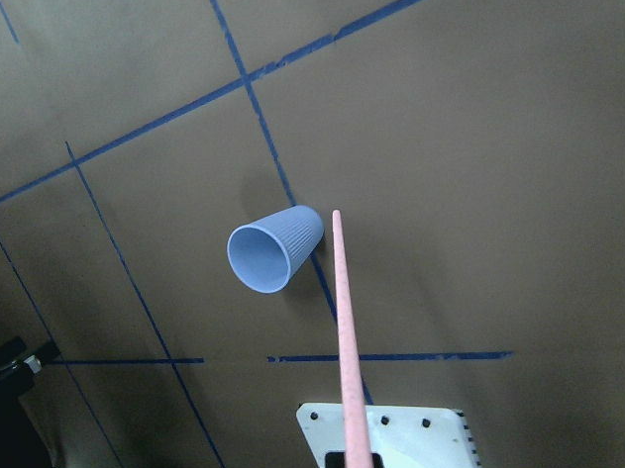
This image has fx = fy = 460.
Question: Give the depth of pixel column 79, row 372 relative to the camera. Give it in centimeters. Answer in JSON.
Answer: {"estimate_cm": 107.9}

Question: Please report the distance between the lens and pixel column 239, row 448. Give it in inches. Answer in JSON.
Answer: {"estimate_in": 34.1}

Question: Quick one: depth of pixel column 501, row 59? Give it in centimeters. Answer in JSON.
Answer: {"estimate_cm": 41.3}

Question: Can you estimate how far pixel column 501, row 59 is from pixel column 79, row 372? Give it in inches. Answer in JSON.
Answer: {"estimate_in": 43.1}

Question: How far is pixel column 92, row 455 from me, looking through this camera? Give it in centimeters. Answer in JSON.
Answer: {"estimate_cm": 123.6}

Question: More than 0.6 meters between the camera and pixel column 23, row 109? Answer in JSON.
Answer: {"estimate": true}

